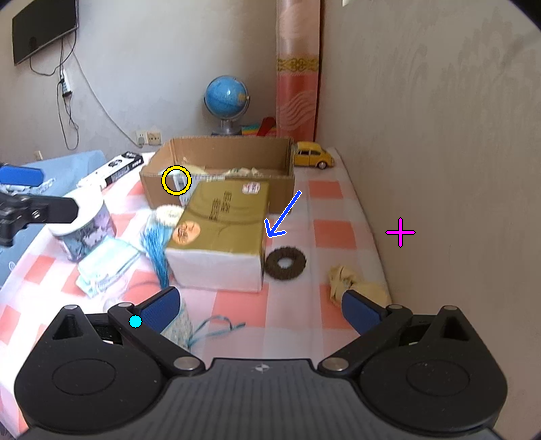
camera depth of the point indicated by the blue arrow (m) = 0.330
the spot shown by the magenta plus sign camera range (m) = 0.250
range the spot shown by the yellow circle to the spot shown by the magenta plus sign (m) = 0.295
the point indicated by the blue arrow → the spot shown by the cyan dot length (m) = 0.262
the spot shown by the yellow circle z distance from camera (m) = 0.334
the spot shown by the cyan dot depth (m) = 0.075
